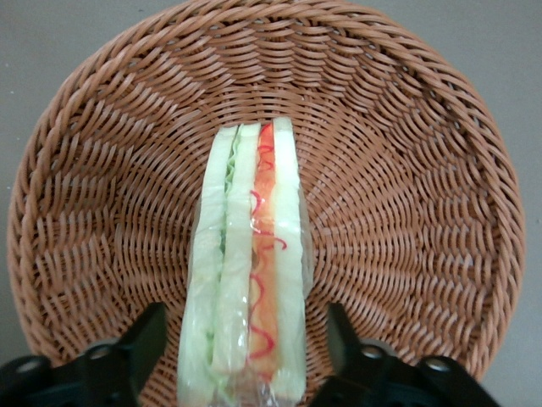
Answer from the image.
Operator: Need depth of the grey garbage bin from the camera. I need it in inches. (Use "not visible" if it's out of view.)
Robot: not visible
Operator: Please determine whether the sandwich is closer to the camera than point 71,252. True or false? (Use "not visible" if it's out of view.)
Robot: true
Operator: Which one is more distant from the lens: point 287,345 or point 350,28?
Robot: point 350,28
